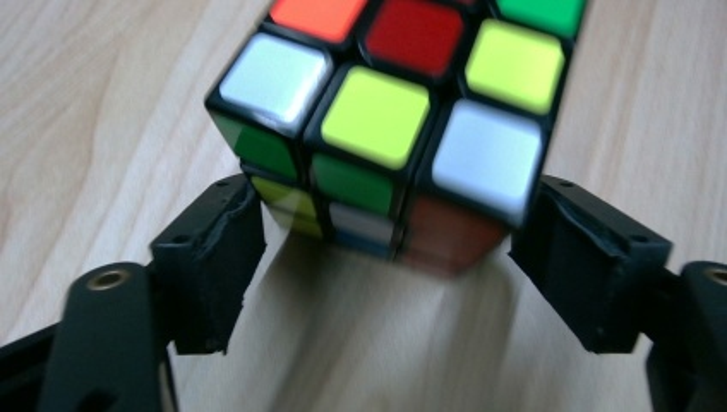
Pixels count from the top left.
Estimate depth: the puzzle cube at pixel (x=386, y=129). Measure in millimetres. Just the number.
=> 62
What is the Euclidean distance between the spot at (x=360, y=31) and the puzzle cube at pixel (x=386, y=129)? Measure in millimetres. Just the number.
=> 20
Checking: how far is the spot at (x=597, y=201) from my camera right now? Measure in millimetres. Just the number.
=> 77
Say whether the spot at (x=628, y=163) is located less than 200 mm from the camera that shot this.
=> yes
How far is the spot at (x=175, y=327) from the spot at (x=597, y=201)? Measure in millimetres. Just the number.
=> 87
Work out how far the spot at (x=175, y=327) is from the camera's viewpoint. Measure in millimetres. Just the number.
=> 69
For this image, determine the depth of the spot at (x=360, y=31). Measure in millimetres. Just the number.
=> 67
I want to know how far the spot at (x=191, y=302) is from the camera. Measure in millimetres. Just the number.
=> 67
